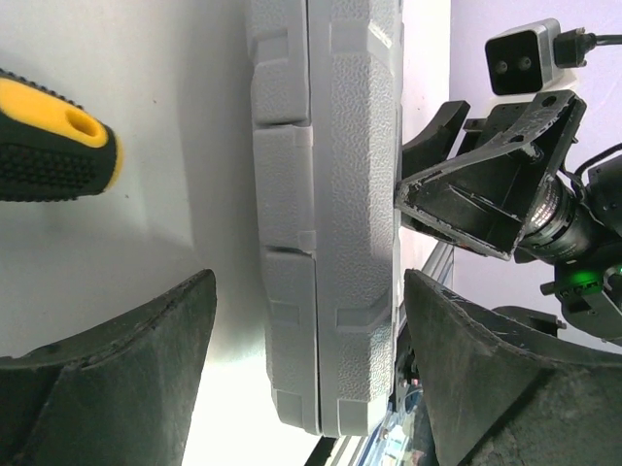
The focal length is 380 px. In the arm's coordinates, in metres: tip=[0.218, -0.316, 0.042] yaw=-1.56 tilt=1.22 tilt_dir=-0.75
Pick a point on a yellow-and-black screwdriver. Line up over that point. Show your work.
Yellow-and-black screwdriver: at (59, 154)
Spot straight below the gripper: (233, 271)
Error right in the image ≈ -0.082 m
Error up in the image ≈ 0.045 m
Image right, in the arm's axes = (cos(yaw), sin(yaw)) = (cos(-1.56), sin(-1.56)) = (0.011, -1.000)
Image up, in the arm's axes = (-sin(yaw), cos(yaw)) = (1.000, 0.011)
Move = error right × image right + error up × image up = -0.082 × (0.011, -1.000) + 0.045 × (1.000, 0.011) = (0.044, 0.082) m
Goal = tip + move = (0.218, -0.316) + (0.044, 0.082) = (0.262, -0.234) m
Distance to move = √(0.044² + 0.082²) = 0.093 m
Already lined up (within 0.02 m)? 0.093 ≥ 0.02, so no
